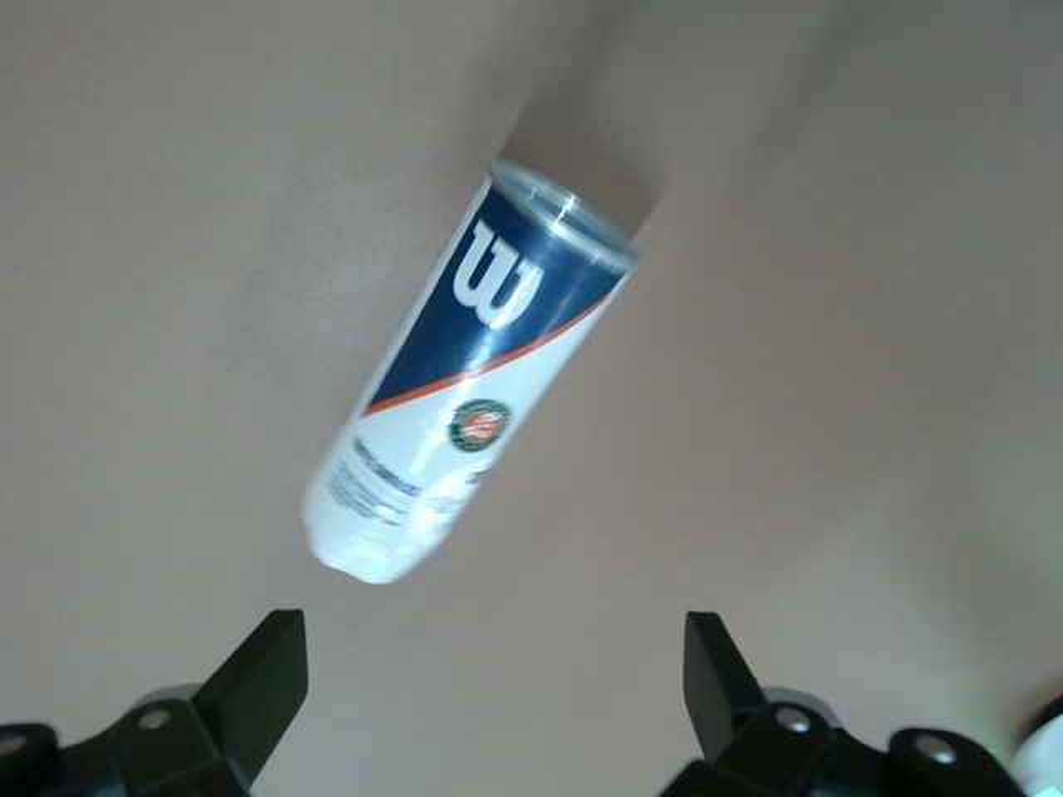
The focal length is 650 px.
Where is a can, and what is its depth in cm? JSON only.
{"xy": [533, 266], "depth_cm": 24.0}
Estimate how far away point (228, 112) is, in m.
0.281
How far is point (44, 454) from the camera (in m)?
0.363
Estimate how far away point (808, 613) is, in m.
0.441
